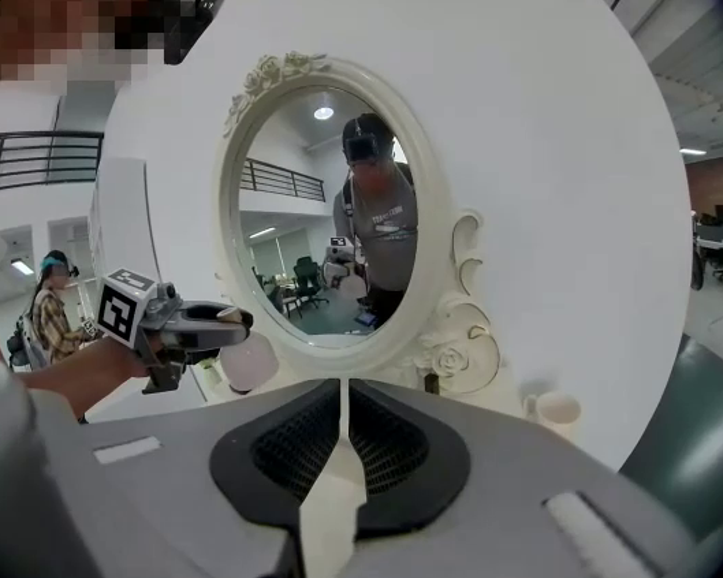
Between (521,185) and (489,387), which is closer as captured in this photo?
(521,185)

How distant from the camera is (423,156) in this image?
0.895 feet

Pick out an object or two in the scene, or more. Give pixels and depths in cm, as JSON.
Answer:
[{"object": "bottle", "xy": [249, 361], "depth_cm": 25.2}]

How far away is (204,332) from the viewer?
0.680 feet

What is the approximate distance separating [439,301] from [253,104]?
0.576 metres

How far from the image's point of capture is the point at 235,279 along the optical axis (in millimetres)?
501

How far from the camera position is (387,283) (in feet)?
1.282

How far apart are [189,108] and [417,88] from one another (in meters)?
0.774

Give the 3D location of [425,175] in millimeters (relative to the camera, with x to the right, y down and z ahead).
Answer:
(100, -170, 281)

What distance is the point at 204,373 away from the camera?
1.911ft

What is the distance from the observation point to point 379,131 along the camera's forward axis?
29.2cm

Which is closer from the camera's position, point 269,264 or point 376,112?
point 376,112

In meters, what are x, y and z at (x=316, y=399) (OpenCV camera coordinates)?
(-0.020, 0.051, 0.088)

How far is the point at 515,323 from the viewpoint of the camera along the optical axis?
0.309 metres

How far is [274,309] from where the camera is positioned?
0.538 meters

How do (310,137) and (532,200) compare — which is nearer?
(532,200)

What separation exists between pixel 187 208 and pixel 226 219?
251mm

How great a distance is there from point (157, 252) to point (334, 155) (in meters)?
1.088
